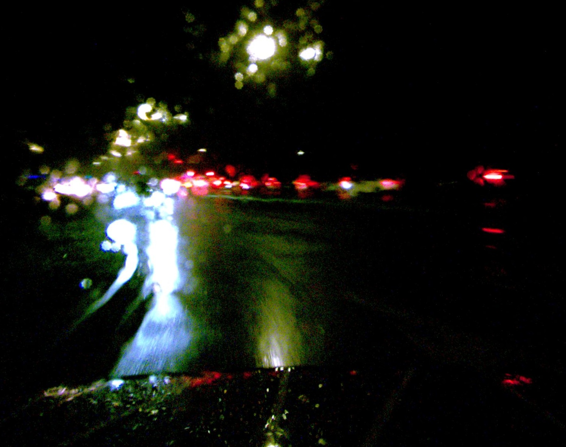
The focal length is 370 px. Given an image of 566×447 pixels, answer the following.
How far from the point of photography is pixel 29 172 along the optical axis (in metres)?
19.7

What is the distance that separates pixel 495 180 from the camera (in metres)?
17.7

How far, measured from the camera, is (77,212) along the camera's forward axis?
18689mm

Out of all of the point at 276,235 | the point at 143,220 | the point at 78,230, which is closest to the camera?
the point at 276,235

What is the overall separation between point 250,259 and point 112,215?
1336 cm

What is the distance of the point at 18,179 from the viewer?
1882cm

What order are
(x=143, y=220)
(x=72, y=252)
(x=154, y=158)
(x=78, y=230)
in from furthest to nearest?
1. (x=154, y=158)
2. (x=143, y=220)
3. (x=78, y=230)
4. (x=72, y=252)

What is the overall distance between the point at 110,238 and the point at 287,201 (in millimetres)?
11933

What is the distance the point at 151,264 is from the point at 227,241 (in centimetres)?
253

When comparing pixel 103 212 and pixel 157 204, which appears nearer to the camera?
pixel 157 204

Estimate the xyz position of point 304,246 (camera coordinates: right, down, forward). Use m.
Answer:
(0.47, 0.52, 8.43)

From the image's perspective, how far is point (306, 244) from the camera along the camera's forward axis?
8725mm

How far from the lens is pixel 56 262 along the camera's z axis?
7.66 m

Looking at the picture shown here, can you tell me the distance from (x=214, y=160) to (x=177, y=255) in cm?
7282

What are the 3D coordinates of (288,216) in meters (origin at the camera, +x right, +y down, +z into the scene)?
(0.21, -0.28, 14.10)

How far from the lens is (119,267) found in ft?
23.1

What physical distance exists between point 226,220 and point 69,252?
22.6 ft

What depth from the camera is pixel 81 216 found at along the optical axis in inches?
645

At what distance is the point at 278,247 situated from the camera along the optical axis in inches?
351

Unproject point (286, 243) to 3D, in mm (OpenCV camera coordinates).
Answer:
(73, 471, 8935)

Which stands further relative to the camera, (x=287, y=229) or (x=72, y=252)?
(x=287, y=229)

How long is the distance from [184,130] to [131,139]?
14.6 meters
